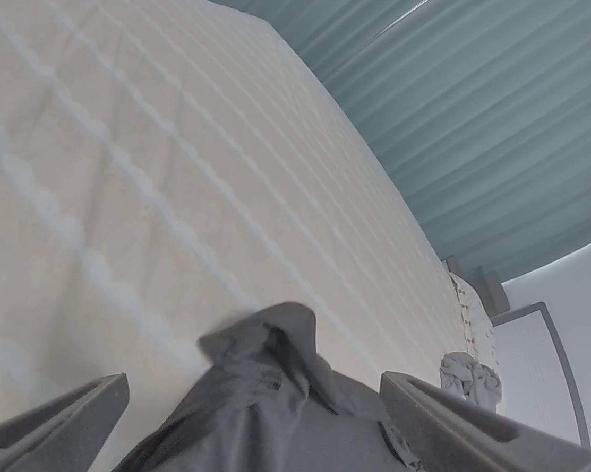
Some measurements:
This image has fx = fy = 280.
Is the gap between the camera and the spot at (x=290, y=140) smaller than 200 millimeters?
Nope
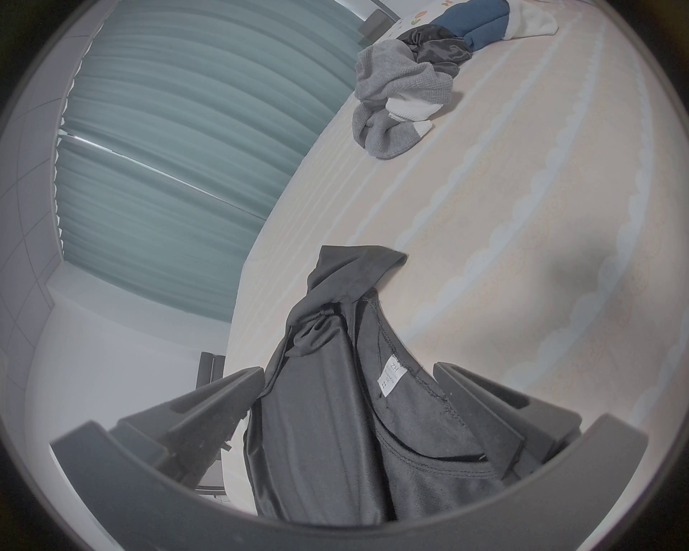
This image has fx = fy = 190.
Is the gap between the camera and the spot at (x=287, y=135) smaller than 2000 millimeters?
Yep
